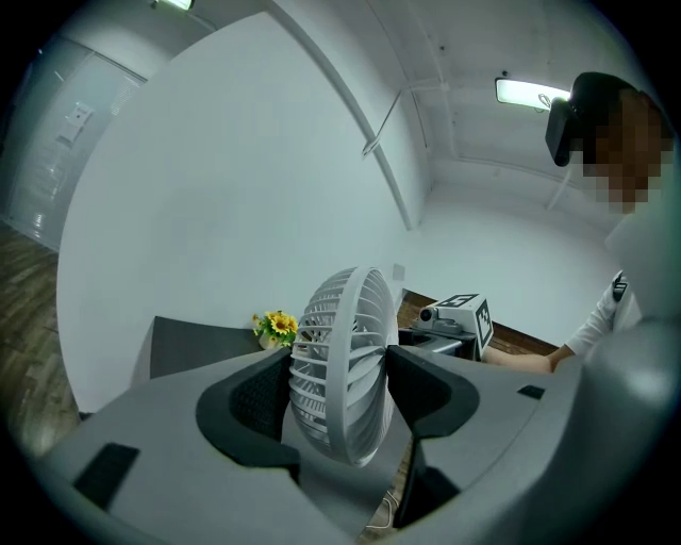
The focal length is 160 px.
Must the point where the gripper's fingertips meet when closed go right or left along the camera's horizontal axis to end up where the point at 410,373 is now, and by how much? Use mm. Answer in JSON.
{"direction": "right", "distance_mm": 35}

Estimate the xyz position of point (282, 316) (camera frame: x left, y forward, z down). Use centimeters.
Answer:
(24.1, 66.2, 20.4)

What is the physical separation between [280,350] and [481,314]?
227 millimetres

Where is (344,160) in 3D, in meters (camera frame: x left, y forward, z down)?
(-0.037, 0.819, -0.637)

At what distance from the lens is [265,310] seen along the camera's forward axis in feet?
2.45

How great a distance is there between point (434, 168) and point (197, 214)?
2.52 meters

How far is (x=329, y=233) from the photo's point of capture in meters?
0.92

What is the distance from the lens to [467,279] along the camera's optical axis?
145.8cm

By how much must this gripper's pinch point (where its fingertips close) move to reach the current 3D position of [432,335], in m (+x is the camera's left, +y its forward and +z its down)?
(-0.115, 0.072, 0.032)

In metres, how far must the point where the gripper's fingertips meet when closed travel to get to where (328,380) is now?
0.04

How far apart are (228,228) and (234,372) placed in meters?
0.61

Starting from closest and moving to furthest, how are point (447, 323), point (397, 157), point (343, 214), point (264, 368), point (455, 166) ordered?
1. point (264, 368)
2. point (447, 323)
3. point (343, 214)
4. point (397, 157)
5. point (455, 166)

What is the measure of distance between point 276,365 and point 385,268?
5.553 ft

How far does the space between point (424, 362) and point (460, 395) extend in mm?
31

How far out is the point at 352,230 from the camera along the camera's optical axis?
107.1 cm

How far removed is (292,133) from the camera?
55.9 cm

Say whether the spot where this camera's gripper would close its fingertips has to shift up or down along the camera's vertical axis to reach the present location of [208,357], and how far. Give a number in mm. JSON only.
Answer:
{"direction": "down", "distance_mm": 227}

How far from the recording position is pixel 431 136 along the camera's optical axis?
1397 millimetres

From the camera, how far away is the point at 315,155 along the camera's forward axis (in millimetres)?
683

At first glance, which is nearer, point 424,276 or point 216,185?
point 216,185

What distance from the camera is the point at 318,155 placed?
69.5 cm

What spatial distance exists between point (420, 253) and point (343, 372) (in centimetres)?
204.2

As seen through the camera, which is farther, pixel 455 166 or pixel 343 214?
pixel 455 166

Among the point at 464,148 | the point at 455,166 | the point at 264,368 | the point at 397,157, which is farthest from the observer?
the point at 455,166

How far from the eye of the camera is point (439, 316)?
198 millimetres

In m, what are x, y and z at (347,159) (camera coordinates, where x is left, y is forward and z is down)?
(-0.057, 0.835, -0.657)

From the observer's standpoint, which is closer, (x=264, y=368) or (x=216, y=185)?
(x=264, y=368)
